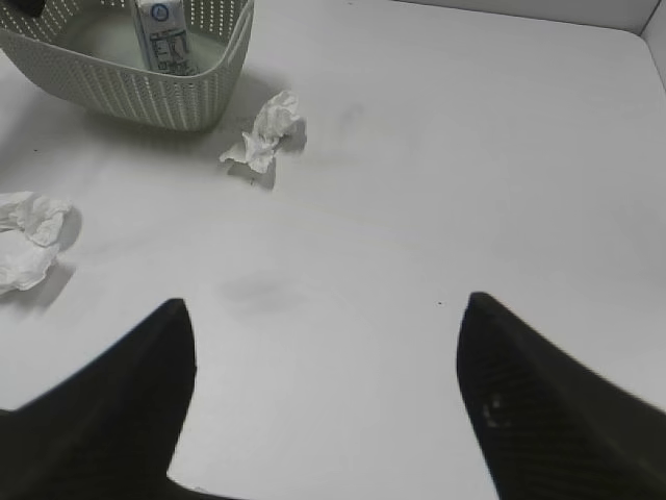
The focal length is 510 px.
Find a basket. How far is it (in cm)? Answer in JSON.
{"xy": [157, 93], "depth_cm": 41.0}
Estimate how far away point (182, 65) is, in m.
0.472
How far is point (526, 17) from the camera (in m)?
0.622
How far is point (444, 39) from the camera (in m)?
0.587
